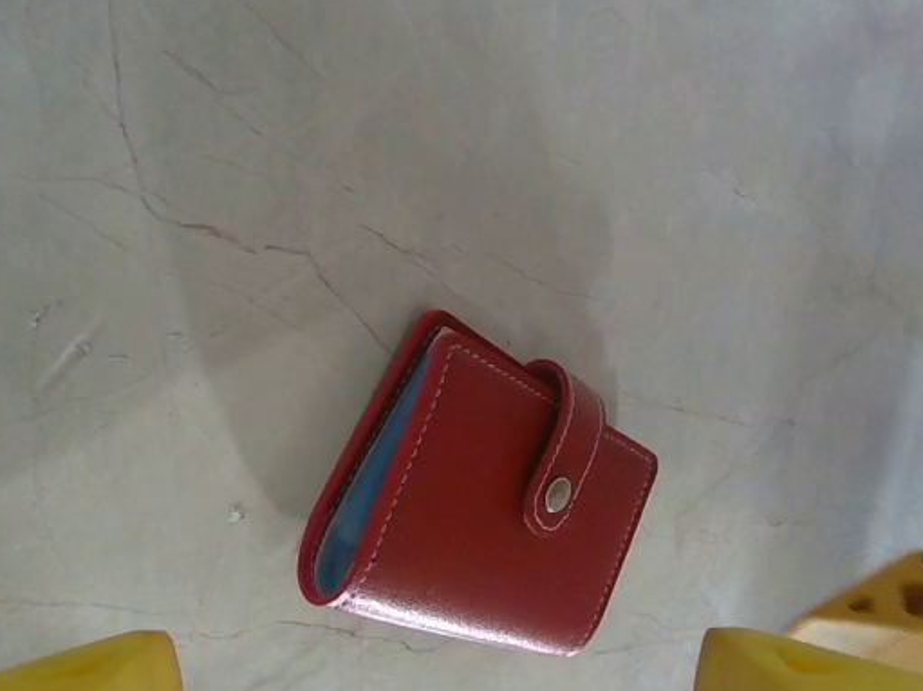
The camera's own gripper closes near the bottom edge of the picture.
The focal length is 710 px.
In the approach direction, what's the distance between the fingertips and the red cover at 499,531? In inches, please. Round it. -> 3
